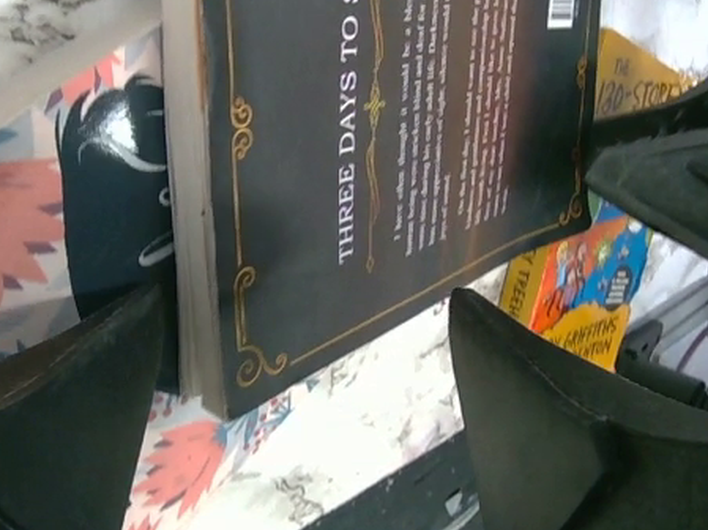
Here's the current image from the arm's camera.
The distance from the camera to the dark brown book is 163 mm.
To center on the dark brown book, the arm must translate right.
